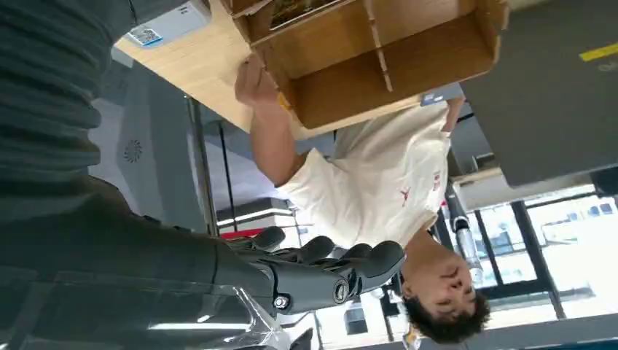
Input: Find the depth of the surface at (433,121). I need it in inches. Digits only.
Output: 32.3
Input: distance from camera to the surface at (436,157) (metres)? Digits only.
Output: 0.857
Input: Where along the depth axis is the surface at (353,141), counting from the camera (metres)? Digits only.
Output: 0.829
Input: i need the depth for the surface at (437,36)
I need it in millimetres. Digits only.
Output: 303
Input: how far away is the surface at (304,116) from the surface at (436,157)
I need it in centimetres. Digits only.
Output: 62.9
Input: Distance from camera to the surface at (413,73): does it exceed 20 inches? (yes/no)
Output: no
